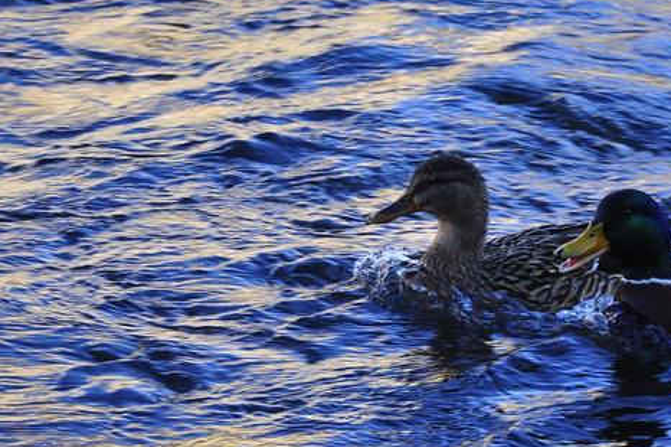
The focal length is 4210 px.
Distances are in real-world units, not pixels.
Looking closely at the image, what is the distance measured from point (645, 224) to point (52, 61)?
18.7 feet

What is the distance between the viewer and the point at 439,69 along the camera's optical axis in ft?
72.5

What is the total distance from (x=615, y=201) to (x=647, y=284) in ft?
1.26

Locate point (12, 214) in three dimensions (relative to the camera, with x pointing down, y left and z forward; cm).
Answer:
(-4, 135, 1764)

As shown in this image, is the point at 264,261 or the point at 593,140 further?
the point at 593,140

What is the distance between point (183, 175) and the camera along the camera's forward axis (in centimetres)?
1899

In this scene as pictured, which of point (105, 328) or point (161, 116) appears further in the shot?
point (161, 116)

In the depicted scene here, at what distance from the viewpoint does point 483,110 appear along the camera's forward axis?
21086mm

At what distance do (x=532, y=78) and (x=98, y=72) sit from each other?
2.25 meters

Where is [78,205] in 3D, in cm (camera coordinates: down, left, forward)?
(-8, 109, 1796)

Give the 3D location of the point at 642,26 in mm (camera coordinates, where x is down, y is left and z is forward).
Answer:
(-1104, -1727, 23632)

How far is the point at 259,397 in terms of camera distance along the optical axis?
14.4 meters

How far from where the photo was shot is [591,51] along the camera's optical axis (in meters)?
22.8

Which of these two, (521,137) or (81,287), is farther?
(521,137)

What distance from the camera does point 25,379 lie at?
568 inches

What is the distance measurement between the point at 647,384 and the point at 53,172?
418 centimetres

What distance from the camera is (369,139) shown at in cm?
2024

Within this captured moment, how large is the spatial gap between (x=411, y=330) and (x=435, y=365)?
29.5 inches

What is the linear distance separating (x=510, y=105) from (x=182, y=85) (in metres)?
1.66

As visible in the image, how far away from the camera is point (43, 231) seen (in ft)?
56.8

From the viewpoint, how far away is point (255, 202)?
61.0 feet
